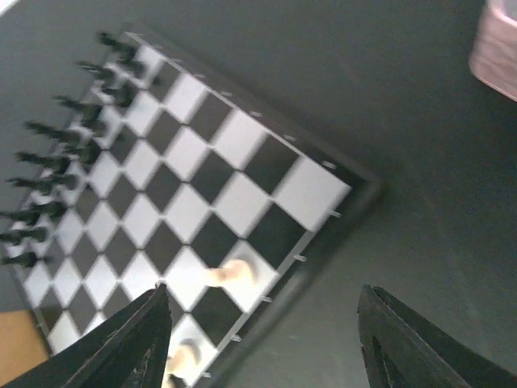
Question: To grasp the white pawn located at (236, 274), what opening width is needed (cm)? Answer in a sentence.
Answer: The real-world width of the white pawn located at (236, 274) is close to 1.5 centimetres.

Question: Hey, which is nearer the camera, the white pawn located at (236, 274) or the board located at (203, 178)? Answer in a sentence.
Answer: Comparing the white pawn located at (236, 274) with the board located at (203, 178), the nearer to the camera is the white pawn.

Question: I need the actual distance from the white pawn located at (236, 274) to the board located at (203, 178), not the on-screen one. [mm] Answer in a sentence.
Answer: The board located at (203, 178) lies at a distance from the white pawn located at (236, 274) of about 73 millimetres.

